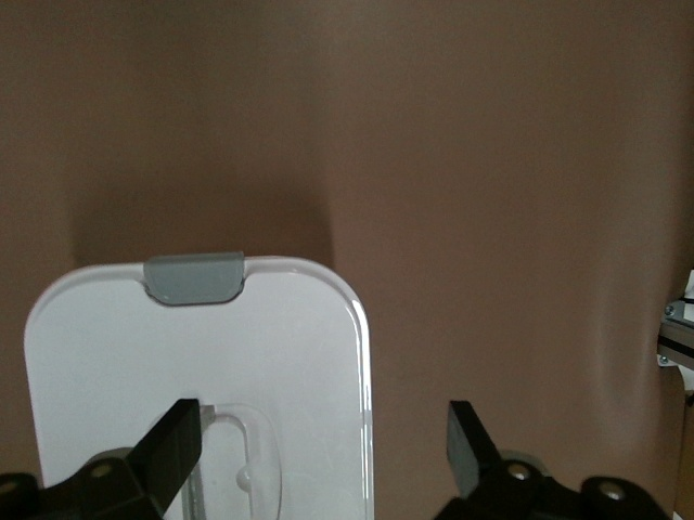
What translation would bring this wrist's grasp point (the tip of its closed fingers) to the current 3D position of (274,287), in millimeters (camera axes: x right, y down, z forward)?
(-42, -46, 125)

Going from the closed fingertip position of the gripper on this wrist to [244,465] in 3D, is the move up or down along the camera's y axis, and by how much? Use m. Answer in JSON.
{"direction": "down", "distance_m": 0.088}

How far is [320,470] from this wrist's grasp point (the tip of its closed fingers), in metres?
0.182

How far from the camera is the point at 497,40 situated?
0.427 meters

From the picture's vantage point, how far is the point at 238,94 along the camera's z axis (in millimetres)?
414

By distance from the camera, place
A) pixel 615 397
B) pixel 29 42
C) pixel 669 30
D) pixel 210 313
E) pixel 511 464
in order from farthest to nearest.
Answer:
1. pixel 615 397
2. pixel 669 30
3. pixel 29 42
4. pixel 210 313
5. pixel 511 464

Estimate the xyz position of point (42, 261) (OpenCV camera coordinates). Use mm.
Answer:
(-312, -3, 423)

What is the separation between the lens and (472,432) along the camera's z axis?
0.125 m

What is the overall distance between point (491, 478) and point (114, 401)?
0.921ft

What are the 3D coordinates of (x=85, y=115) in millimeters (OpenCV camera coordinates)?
(-258, -145, 404)

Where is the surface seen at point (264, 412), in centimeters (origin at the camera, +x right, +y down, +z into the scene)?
(-6.3, 10.8, 30.6)

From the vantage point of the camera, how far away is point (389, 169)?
43.8 cm

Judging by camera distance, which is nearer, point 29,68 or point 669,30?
point 29,68

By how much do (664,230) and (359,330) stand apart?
0.402 metres

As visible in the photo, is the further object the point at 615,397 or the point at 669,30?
the point at 615,397

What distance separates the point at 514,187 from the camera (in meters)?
0.453

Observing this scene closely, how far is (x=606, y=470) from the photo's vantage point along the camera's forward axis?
0.521 m

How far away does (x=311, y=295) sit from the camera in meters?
0.293

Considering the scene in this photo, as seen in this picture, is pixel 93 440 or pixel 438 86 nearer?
pixel 93 440

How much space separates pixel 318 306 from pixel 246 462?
132mm

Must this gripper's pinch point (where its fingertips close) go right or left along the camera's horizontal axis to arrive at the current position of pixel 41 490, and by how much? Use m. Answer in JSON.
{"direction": "left", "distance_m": 0.068}

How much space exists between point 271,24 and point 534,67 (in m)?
0.271

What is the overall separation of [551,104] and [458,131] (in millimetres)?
105

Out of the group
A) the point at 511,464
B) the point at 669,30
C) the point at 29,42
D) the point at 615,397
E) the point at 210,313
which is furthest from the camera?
the point at 615,397

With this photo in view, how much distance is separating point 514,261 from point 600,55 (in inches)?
9.17

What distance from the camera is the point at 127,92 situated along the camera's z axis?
1.328ft

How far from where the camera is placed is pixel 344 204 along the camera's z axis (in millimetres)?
440
